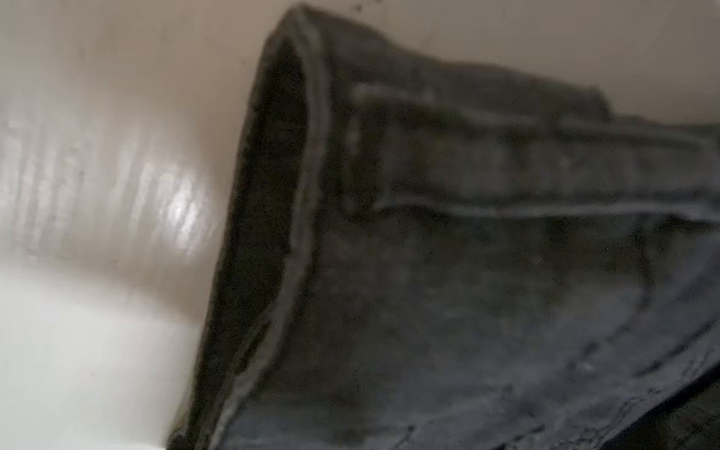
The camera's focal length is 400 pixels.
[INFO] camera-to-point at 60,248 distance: 77 mm
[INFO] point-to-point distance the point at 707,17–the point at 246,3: 113 mm
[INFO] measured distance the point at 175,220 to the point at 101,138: 22 mm
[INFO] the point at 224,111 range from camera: 79 mm
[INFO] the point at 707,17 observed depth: 118 mm
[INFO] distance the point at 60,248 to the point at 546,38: 116 mm
